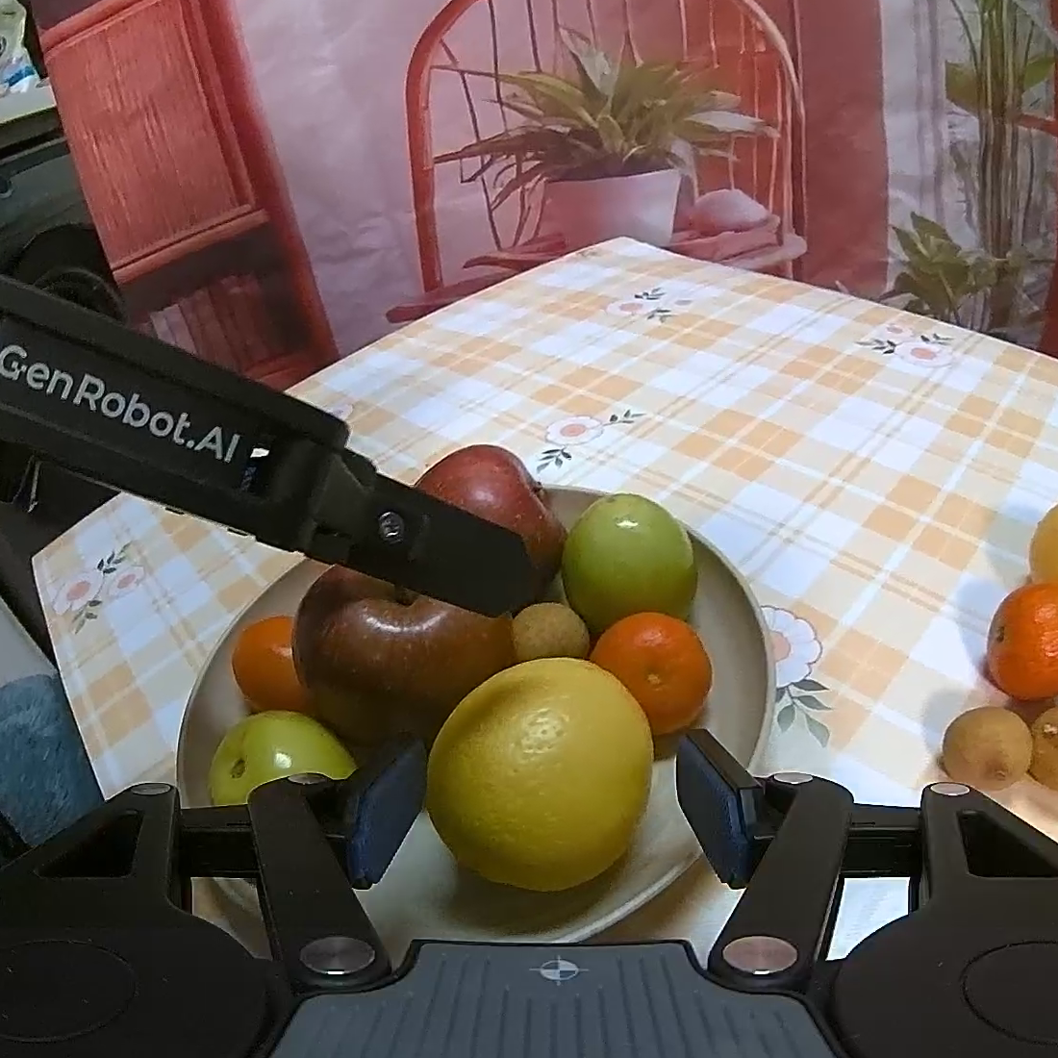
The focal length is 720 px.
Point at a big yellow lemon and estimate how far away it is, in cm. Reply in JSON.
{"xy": [542, 757], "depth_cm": 14.0}
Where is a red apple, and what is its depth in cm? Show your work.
Position in the image: (484, 480)
Endpoints: (448, 454), (560, 558)
Size in the image = √((560 − 448)² + (558 − 454)²) = 153 px
Real size ≈ 5.4 cm
Depth = focal length × real size ÷ size in the image = 720 × 5.4 ÷ 153 = 25.4 cm
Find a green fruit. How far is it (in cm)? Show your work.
Position in the image: (628, 558)
Endpoints: (561, 572), (692, 548)
Size in the image = √((692 − 561)² + (572 − 548)²) = 133 px
Real size ≈ 4.3 cm
Depth = focal length × real size ÷ size in the image = 720 × 4.3 ÷ 133 = 23.3 cm
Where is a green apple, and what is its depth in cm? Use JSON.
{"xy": [259, 748], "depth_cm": 18.2}
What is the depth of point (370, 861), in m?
0.095
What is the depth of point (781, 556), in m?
0.278
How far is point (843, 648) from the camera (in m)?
0.237
